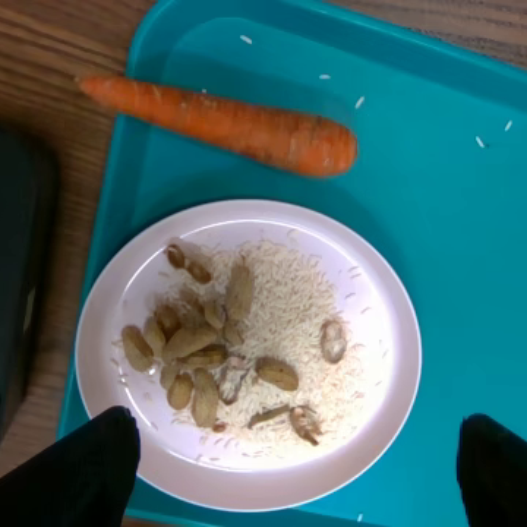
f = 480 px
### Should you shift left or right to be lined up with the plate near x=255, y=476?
Left.

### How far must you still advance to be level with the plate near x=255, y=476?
Approx. 0.133 meters.

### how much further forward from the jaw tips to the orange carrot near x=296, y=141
Approx. 0.152 meters.

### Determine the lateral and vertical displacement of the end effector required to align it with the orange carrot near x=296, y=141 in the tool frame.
Left by 0.001 meters; up by 0.027 meters.

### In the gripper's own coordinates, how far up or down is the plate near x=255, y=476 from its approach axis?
Down by 0.172 meters.

